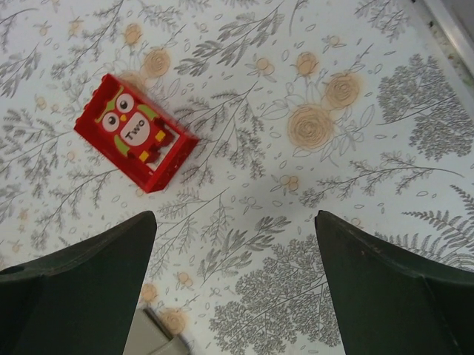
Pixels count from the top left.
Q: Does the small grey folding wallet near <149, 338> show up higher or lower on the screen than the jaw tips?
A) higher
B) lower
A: B
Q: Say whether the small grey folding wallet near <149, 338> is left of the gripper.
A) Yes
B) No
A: A
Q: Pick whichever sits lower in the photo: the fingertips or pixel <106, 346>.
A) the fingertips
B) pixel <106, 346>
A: B
